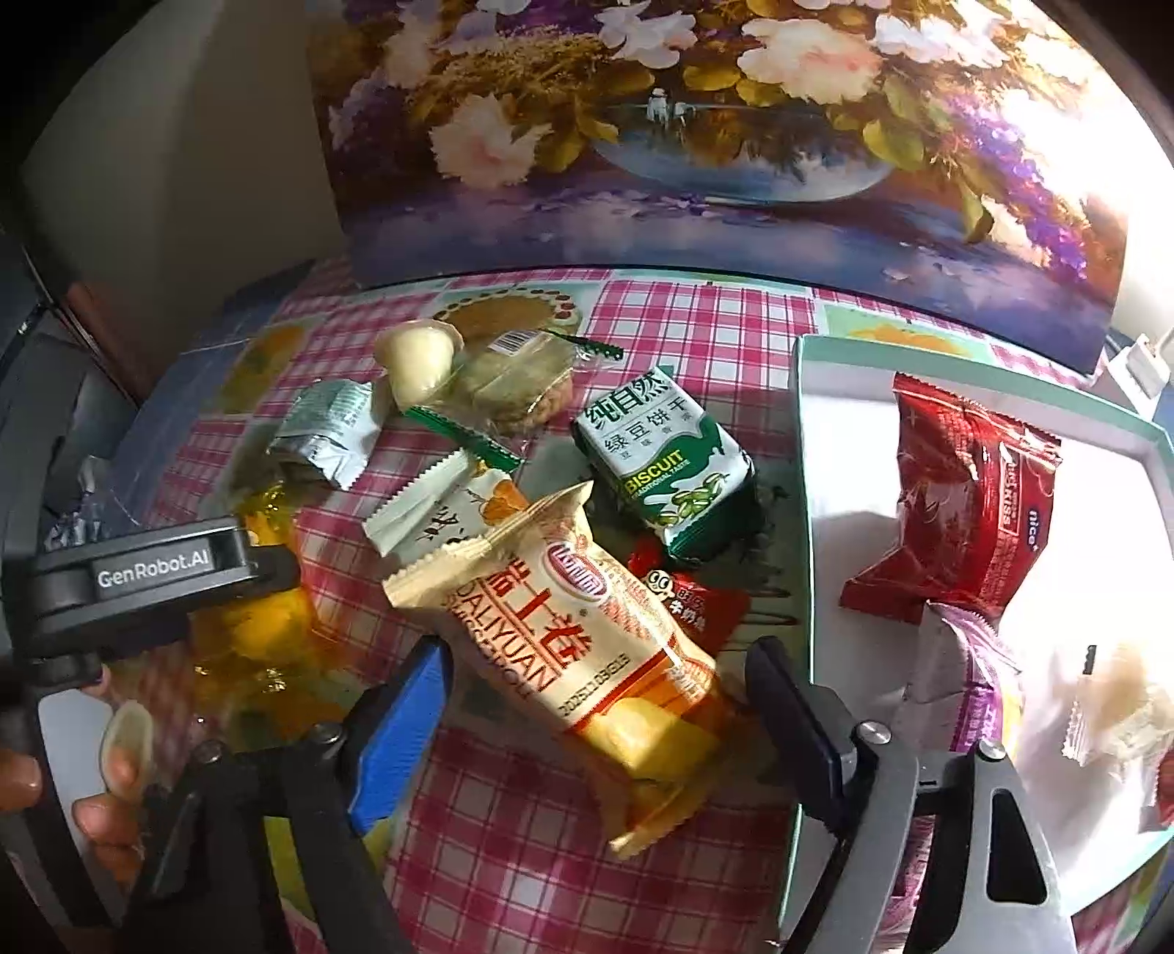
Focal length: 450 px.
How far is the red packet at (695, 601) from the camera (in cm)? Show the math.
Real size ≈ 4.1 cm
Endpoints: (629, 557), (734, 627)
Size in the image = √((734 - 629)² + (627 - 557)²) = 126 px
Depth = focal length · real size / size in the image = 450 · 4.1 / 126 = 14.6 cm
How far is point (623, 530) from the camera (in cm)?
16.5
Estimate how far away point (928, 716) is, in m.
0.08
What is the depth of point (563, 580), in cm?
10.5
